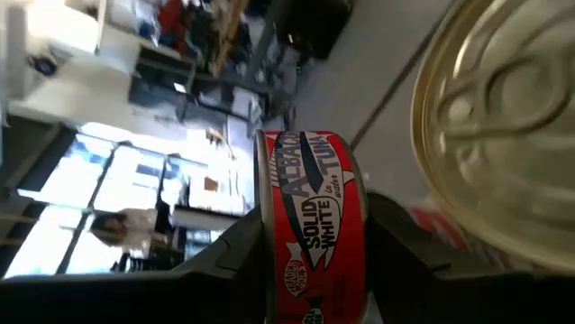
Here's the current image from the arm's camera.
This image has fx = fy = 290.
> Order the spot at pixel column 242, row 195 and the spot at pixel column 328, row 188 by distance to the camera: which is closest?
In the depth comparison of the spot at pixel column 242, row 195 and the spot at pixel column 328, row 188, the closer one is the spot at pixel column 328, row 188.
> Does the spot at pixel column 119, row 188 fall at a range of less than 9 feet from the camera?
Nope.
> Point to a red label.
column 309, row 211
